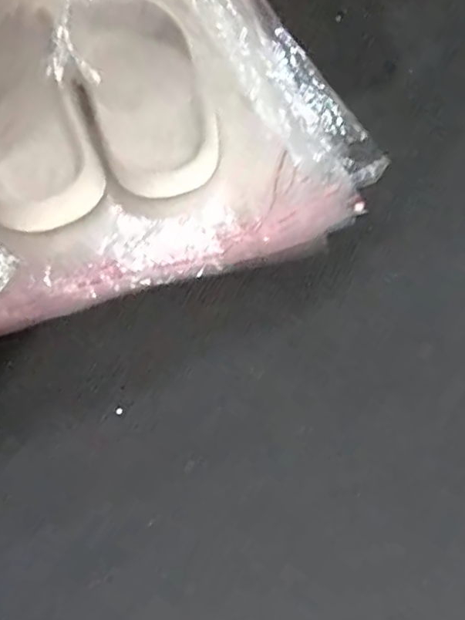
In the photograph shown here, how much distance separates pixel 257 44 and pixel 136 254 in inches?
9.37

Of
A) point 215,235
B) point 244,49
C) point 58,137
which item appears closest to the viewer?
point 215,235

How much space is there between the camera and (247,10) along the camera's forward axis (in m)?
0.55

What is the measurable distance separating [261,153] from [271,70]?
0.09m

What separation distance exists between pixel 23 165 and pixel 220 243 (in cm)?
17.0

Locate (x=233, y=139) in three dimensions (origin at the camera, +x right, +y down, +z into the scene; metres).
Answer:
(0.002, -0.133, 0.455)

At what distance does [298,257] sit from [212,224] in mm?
68

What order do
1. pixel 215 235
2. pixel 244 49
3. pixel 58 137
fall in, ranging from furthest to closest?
pixel 244 49 → pixel 58 137 → pixel 215 235

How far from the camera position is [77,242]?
418mm

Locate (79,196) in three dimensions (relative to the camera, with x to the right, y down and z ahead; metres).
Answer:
(-0.113, -0.084, 0.438)

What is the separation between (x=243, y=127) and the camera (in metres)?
0.46

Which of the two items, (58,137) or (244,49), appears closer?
(58,137)

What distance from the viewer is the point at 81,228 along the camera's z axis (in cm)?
42.7

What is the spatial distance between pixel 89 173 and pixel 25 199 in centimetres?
5.1

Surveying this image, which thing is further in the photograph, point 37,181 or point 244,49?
point 244,49

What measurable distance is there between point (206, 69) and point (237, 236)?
164 mm

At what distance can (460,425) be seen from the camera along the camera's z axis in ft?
1.13

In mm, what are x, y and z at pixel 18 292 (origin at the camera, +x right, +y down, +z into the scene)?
(-145, -10, 395)

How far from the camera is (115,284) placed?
396 millimetres

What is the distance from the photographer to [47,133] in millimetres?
466

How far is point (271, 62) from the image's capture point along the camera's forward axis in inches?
19.67

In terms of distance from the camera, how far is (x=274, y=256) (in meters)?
0.41

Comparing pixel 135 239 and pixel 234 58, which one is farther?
pixel 234 58
